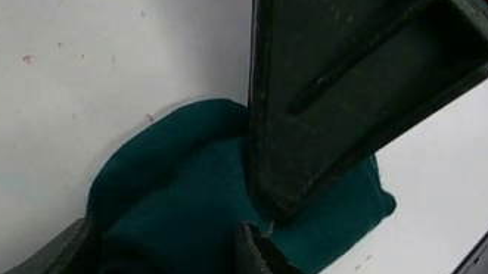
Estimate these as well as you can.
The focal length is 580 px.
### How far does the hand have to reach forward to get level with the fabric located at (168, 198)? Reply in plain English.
Along the gripper's pointing direction, the fabric lies ahead of the fingertips by 1.4 cm.

